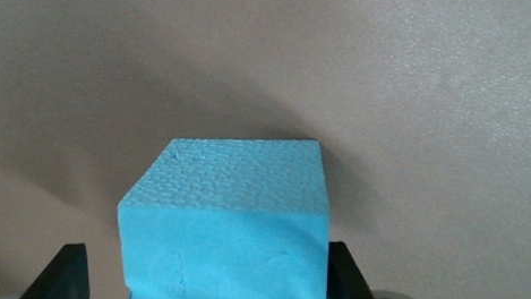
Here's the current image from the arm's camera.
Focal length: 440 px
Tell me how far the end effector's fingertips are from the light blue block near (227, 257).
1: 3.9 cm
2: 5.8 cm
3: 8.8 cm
2

